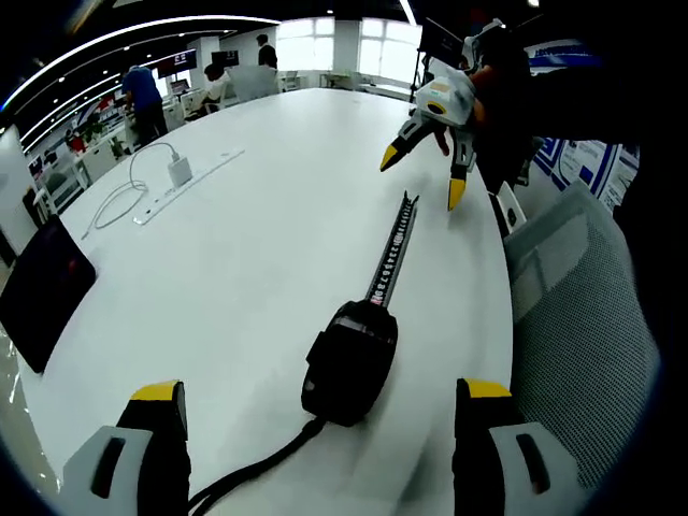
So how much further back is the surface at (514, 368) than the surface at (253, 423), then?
4.8 centimeters
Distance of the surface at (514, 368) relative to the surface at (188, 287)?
41.3 centimeters
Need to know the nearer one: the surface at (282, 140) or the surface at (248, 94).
the surface at (282, 140)
